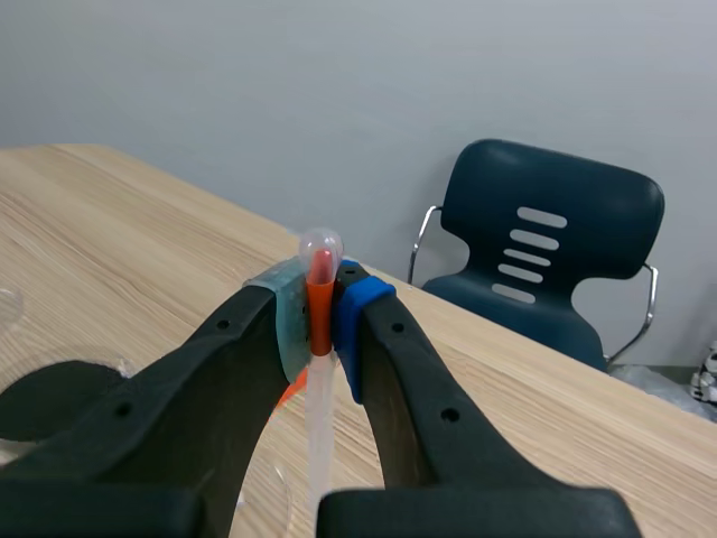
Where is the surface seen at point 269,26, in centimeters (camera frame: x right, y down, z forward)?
(-19.5, -48.9, 88.4)

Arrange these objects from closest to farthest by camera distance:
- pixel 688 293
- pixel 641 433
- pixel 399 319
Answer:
pixel 399 319 → pixel 641 433 → pixel 688 293

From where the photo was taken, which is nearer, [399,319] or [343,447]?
[399,319]

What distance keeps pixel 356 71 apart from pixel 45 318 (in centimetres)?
77.2

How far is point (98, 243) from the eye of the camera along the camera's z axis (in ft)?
1.568

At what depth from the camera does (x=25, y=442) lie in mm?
262

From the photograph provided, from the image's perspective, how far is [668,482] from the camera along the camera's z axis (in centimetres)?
31.3

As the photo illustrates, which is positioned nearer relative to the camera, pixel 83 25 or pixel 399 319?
pixel 399 319

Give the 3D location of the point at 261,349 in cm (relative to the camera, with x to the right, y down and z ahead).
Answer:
(-2.2, 1.7, 9.2)

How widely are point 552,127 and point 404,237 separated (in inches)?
16.84

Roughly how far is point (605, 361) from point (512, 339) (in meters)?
0.730

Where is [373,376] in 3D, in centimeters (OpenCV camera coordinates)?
(0.2, 2.2, 9.0)

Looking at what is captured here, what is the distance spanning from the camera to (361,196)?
1075mm

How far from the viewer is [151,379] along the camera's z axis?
0.069m

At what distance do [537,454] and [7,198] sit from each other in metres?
0.650

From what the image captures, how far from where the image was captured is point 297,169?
103.9 centimetres

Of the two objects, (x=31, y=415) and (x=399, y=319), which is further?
(x=31, y=415)

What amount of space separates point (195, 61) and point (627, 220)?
0.945 meters

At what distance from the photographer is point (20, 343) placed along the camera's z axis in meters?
0.335

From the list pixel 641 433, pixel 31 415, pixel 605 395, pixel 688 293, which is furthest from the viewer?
pixel 688 293

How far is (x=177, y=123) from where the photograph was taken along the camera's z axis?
0.980 m

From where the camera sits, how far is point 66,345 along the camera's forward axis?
34.0cm

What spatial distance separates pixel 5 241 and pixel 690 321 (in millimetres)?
1609
